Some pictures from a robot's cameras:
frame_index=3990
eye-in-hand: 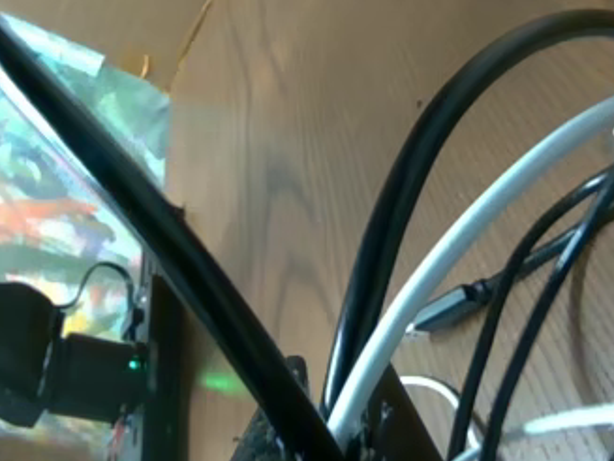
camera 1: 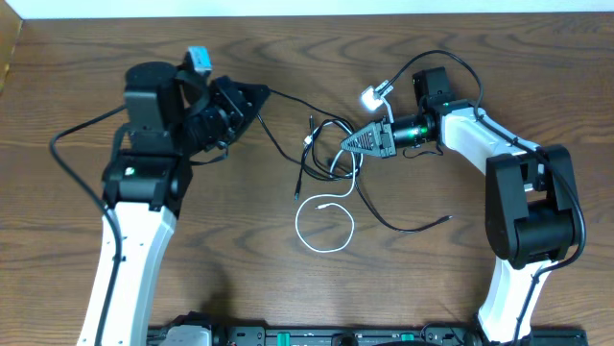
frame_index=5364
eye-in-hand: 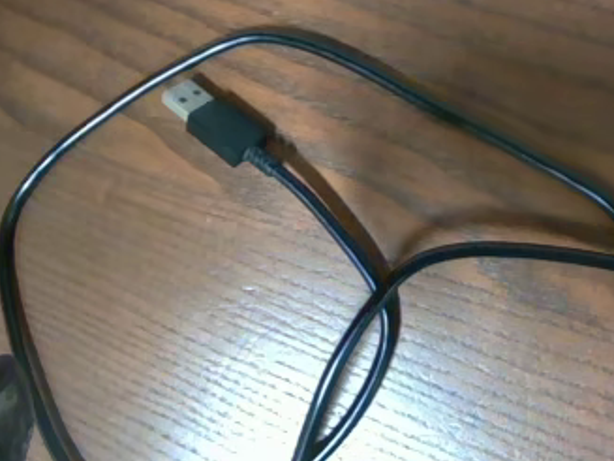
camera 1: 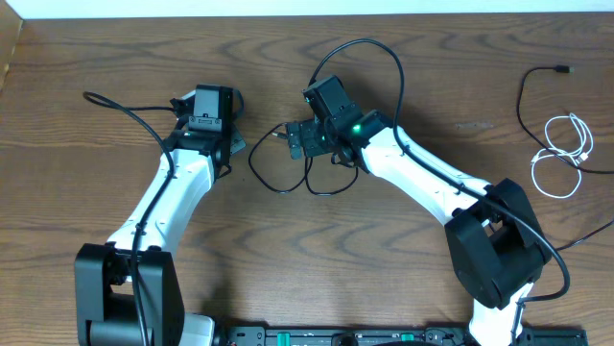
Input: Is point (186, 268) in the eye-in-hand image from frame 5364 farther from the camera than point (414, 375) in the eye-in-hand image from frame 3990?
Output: No
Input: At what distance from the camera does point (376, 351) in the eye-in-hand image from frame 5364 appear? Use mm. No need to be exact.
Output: Approximately 182 mm
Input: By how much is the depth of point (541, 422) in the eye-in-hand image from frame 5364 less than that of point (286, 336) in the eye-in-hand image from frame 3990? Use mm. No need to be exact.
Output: 196 mm
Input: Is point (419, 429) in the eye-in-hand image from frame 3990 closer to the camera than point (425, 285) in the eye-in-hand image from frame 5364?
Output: Yes
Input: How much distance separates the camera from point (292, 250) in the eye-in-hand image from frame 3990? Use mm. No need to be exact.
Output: Approximately 393 mm
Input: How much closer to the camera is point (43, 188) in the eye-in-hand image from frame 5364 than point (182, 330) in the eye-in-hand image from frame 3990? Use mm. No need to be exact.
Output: 312 mm
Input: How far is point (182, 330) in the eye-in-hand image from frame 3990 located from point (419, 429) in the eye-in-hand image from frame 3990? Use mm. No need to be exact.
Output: Approximately 473 mm
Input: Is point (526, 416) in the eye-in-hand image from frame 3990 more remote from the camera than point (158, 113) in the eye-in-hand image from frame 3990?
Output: No
